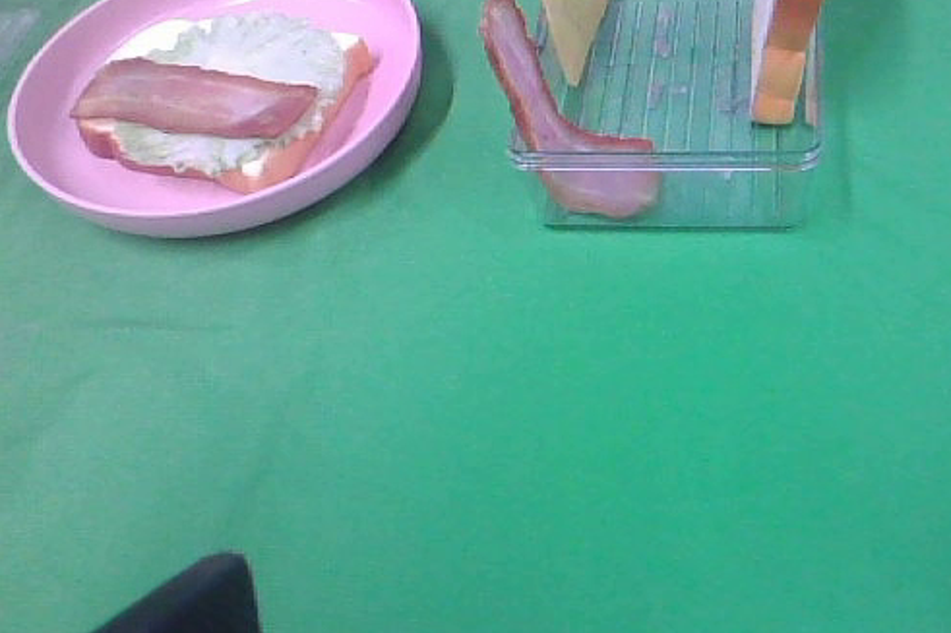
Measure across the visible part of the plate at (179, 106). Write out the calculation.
Real size ~ 19.9 cm
Edge pixels: (20, 160), (418, 27)
Size in pixels = sqrt((418 - 20)**2 + (160 - 27)**2) = 420 px
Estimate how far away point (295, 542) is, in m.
0.366
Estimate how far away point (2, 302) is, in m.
0.452
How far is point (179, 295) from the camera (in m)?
0.444
